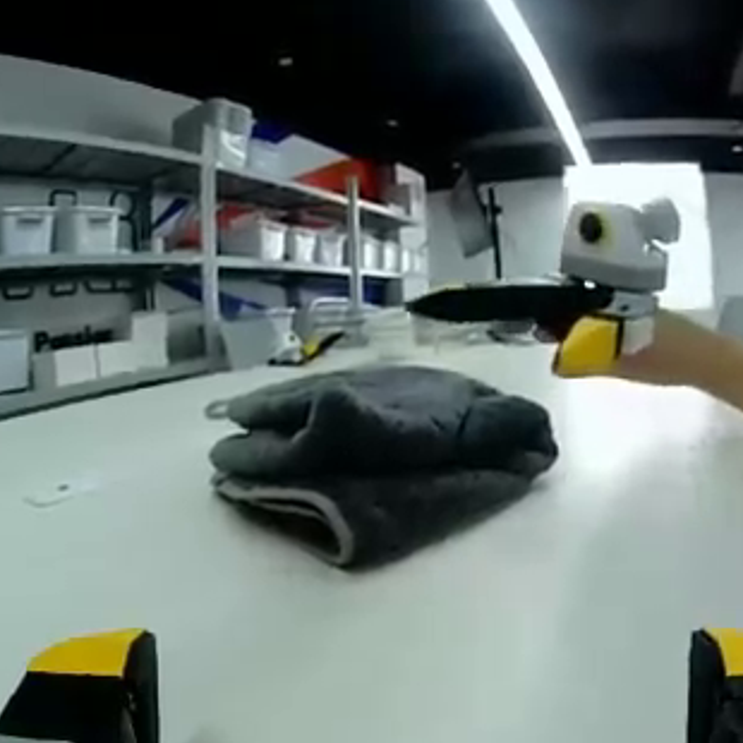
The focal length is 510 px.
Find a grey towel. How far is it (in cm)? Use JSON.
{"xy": [365, 463], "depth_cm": 25.2}
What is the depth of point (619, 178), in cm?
556.5
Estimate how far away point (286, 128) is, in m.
3.797
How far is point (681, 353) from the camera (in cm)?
35.8
